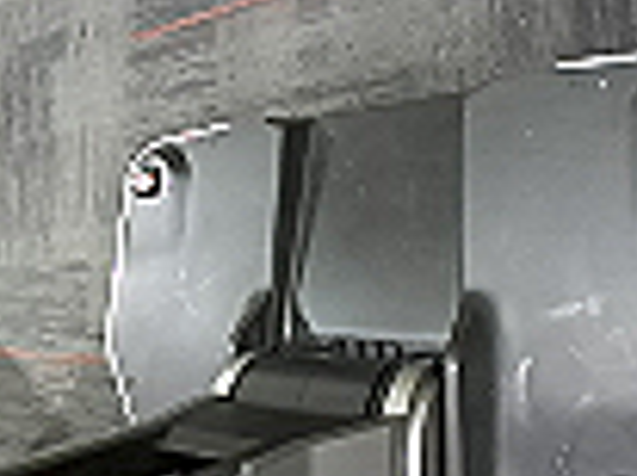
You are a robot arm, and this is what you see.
Operator: I need to know: is the point at (145, 40) nearer the camera than the point at (442, 188) is? Answer yes or no.
Robot: No.
